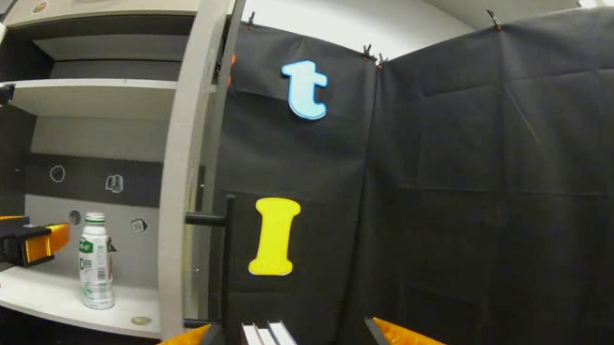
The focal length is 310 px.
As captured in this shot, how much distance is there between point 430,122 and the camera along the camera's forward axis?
3.390 ft

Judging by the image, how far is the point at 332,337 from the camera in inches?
45.49

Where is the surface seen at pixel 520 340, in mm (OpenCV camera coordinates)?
(573, 480, 524)

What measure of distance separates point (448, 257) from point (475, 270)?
0.110m

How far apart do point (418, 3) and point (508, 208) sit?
8.704 feet

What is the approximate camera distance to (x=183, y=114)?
0.183 m

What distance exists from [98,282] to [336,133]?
41.76 inches

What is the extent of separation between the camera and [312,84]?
122.5 cm

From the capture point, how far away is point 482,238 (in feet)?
2.456

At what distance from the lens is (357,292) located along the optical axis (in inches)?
45.16

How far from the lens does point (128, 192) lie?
0.654 m

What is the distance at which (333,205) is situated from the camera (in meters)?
1.220

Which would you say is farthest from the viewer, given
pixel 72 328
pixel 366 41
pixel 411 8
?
pixel 411 8

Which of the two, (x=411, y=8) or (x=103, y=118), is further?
(x=411, y=8)

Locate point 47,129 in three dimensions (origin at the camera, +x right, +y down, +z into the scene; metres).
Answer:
(-0.670, -0.144, 0.567)

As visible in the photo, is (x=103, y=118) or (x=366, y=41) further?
(x=366, y=41)

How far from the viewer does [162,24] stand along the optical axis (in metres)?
0.477

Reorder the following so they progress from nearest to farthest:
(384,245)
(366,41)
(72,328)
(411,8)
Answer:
(72,328) < (384,245) < (366,41) < (411,8)

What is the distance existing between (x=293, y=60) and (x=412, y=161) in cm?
68.7

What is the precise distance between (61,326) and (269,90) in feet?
3.866

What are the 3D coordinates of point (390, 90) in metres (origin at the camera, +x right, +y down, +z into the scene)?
(0.379, -0.422, 1.292)

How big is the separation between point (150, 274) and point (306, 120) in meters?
0.865

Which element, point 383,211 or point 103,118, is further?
point 383,211
